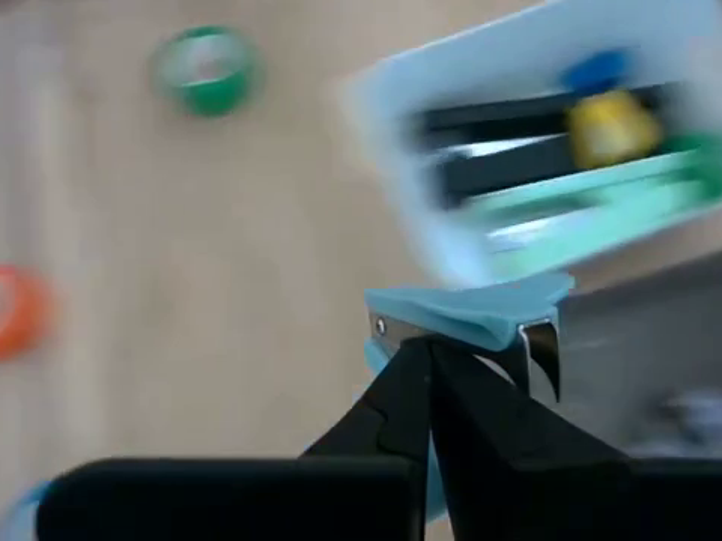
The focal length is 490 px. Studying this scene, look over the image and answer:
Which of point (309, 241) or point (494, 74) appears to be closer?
point (494, 74)

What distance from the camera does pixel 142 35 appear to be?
404 mm

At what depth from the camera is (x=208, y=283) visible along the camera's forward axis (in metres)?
0.33

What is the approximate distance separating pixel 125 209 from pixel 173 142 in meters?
0.06

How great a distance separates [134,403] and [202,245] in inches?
4.37

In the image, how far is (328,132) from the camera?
0.35 metres

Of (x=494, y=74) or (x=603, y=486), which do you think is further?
(x=494, y=74)

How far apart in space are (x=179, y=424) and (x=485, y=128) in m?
0.26

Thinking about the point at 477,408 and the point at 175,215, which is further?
the point at 175,215

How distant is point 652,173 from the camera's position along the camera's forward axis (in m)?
0.27

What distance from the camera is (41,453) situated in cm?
31.3

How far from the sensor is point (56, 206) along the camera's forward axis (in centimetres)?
36.6

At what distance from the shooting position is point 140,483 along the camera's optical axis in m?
0.04

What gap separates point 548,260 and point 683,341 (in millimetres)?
99

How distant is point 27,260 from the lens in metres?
0.35

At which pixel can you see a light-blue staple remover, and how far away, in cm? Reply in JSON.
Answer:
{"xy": [471, 314], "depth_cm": 10.2}

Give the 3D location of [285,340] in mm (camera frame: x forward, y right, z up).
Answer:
(313, -48, -45)

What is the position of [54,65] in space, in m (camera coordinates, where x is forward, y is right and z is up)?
(0.406, -0.250, 0.168)
